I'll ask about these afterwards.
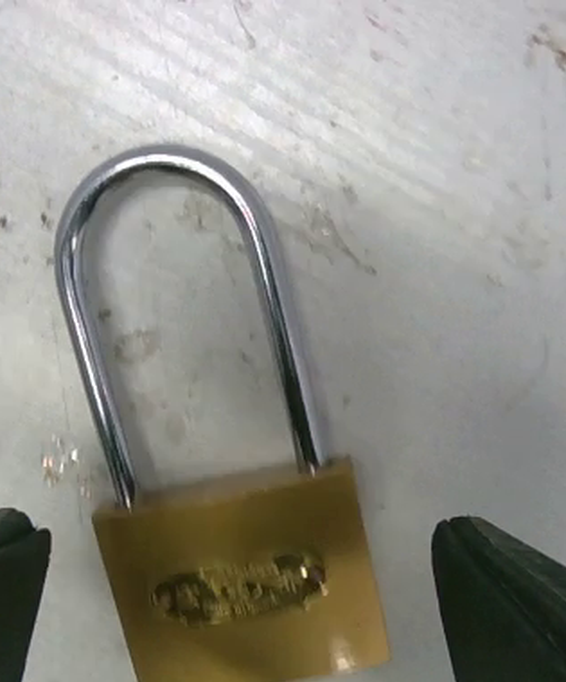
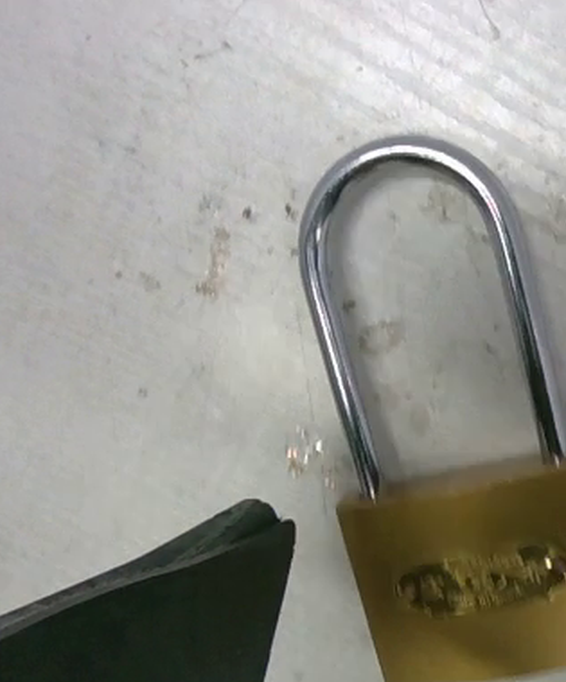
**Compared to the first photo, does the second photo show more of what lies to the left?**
yes

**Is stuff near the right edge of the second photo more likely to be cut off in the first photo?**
no

